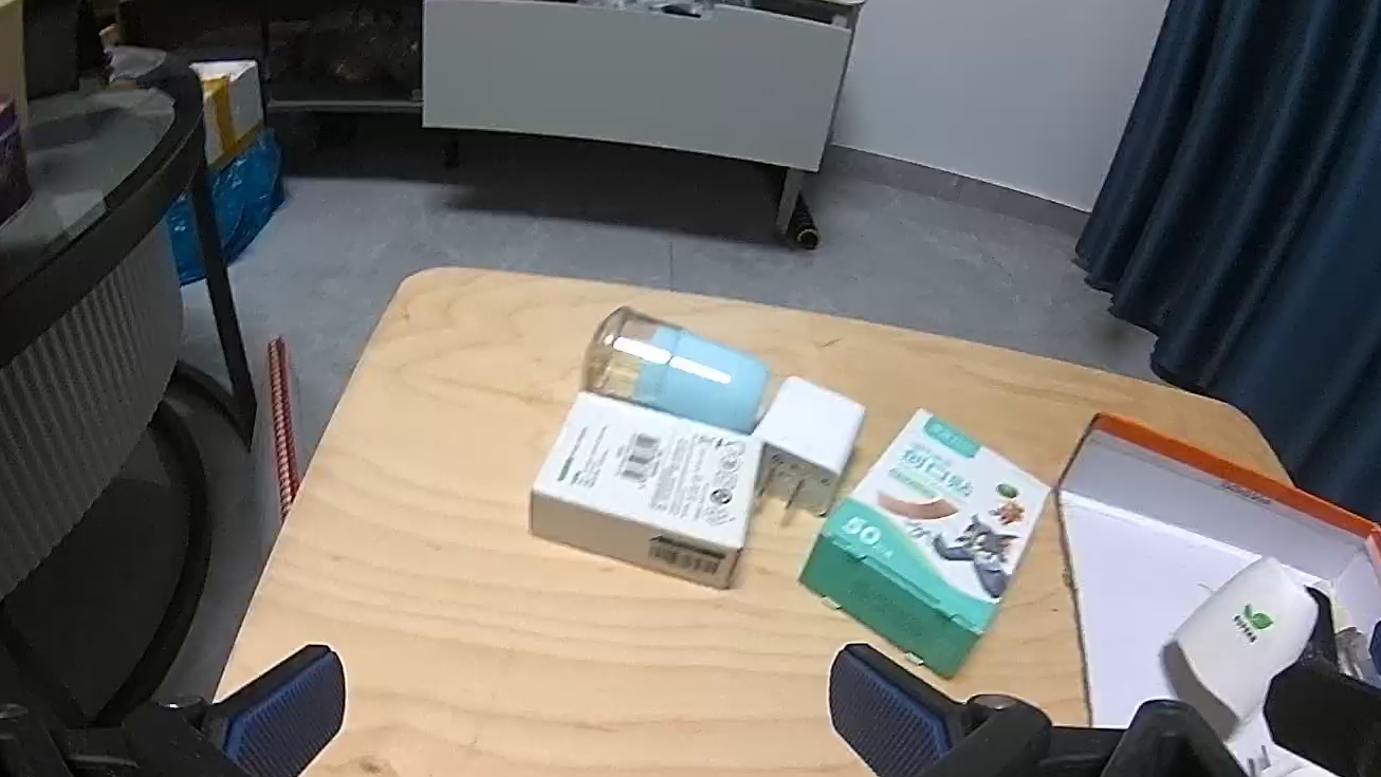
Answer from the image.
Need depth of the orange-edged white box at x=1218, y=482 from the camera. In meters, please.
0.297 m
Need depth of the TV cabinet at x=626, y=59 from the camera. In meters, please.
0.988 m
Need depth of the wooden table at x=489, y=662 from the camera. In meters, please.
0.251 m
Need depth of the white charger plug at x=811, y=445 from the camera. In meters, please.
0.304 m
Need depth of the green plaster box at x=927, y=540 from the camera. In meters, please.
0.264 m
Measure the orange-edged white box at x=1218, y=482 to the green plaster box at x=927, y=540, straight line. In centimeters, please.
19.2 cm
